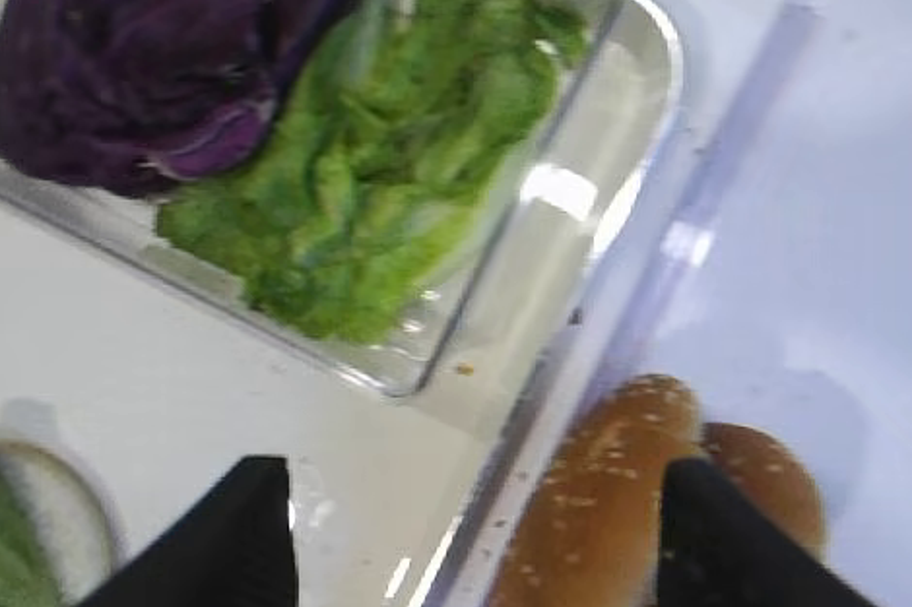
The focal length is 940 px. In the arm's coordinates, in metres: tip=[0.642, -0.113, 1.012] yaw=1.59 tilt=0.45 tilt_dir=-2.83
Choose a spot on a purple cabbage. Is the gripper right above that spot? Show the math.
Purple cabbage: at (165, 16)
Spot straight below the gripper: (555, 403)
Error right in the picture ~ -0.113 m
Error up in the picture ~ 0.116 m
Picture right, in the arm's axes = (cos(yaw), sin(yaw)) = (cos(1.59), sin(1.59)) = (-0.019, 1.000)
Picture up, in the arm's axes = (-sin(yaw), cos(yaw)) = (-1.000, -0.019)
Move = error right * picture right + error up * picture up = -0.113 * (-0.019, 1.000) + 0.116 * (-1.000, -0.019) = (-0.114, -0.115) m
New position = tip + move = (0.642, -0.113) + (-0.114, -0.115) = (0.528, -0.228) m
Distance to move = sqrt((-0.114)**2 + (-0.115)**2) = 0.162 m
Lined up (within 0.02 m)? 0.162 >= 0.02, so no
